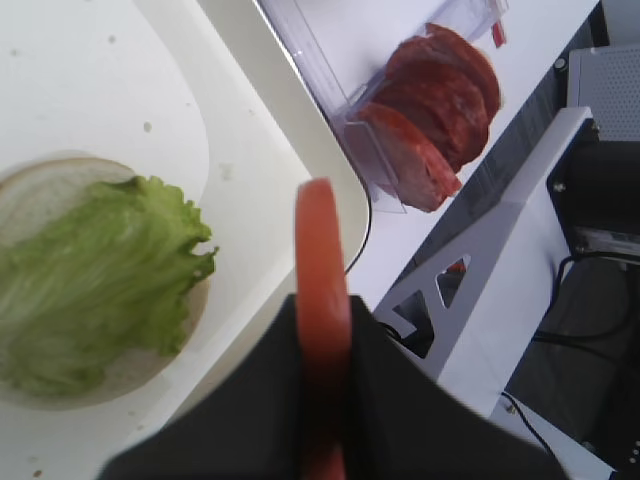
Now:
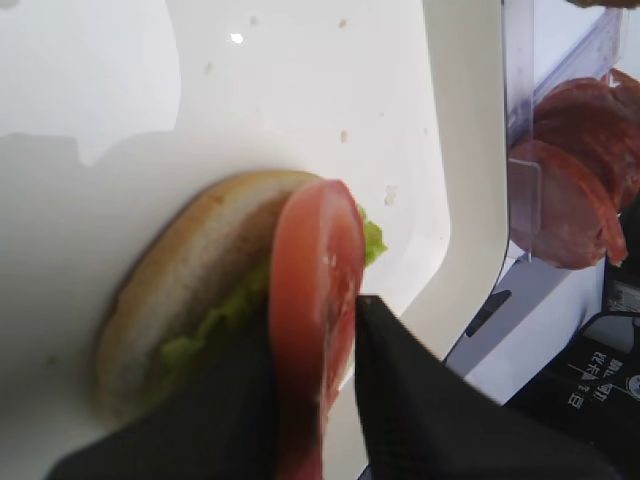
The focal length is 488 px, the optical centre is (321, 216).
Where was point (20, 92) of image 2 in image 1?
out of view
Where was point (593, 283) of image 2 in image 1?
[549, 231]
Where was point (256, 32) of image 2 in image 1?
[20, 60]
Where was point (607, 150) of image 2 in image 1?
[428, 96]
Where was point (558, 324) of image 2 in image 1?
[530, 279]
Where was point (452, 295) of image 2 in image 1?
hidden
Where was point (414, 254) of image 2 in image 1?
[281, 221]
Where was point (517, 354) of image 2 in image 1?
[501, 316]
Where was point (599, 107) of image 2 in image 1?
[422, 60]
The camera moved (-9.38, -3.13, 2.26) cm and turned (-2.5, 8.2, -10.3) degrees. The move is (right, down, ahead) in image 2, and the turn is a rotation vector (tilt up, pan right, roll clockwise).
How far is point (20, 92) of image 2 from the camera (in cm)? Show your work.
Same point in image 1: out of view, so can't triangulate
Depth by eye ≈ 9.0 cm
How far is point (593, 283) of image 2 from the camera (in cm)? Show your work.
Same point in image 1: (549, 231)
Lens distortion: small
Corrected for the turn = (549, 231) rotated by (2.5, -8.2, 10.3) degrees = (465, 242)
Disparity in x = 465 - 593 = -128 px
Pixels from centre = 465 - 321 = 144 px
Depth = (focal length * move right - pixels from centre * move ahead) / disparity = (488 * (-9.38) - 144 * 2.26) / (-128) = (-4577.44 - 325.44) / (-128) = -4902.88 / (-128) = 38.3 cm
